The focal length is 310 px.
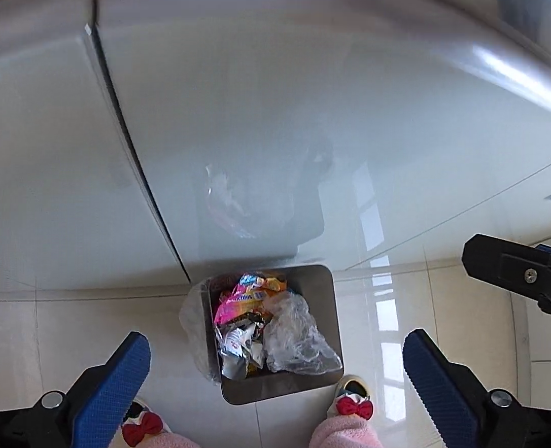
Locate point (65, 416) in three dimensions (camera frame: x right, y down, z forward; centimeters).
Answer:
(-5.8, 5.1, 5.8)

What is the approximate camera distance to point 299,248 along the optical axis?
45.6 cm

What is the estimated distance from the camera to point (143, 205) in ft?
0.81

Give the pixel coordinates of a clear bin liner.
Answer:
(195, 325)

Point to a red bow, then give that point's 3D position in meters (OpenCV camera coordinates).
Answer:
(144,424), at (-0.302, 0.450, 0.556)

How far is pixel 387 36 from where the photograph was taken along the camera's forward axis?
105 millimetres

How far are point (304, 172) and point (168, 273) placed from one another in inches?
16.11

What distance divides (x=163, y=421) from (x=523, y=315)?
1.28 meters

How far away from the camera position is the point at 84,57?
0.09m

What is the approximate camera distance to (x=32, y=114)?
0.367 feet

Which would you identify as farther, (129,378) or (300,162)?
(300,162)

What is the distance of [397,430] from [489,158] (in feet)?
2.77

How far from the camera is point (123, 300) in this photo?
2.260ft

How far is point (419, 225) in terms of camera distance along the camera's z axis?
1.367ft

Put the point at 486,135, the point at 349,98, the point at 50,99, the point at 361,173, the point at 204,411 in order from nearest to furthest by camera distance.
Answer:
the point at 50,99 < the point at 349,98 < the point at 486,135 < the point at 361,173 < the point at 204,411

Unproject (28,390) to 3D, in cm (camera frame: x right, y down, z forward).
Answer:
(-66.7, 42.9, 54.6)

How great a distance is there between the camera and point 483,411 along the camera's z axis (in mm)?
58

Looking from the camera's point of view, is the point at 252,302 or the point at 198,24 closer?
the point at 198,24

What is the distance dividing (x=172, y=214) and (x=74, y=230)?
0.11 m
